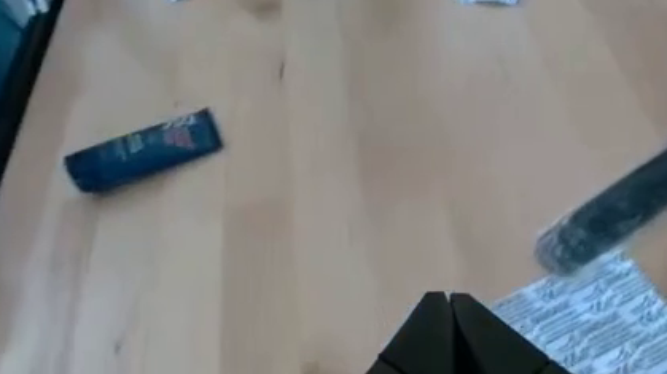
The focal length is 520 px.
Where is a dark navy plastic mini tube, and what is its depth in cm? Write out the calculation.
Position in the image: (136, 155)
Endpoints: (71, 179), (213, 127)
Size in pixels = sqrt((213 - 71)^2 + (179 - 127)^2) = 151 px
True size ≈ 10.1 cm
Depth = focal length * true size / size in pixels = 520 * 10.1 / 151 = 34.8 cm
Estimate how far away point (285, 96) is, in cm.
39.1
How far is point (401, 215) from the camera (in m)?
0.316
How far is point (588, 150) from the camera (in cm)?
31.8
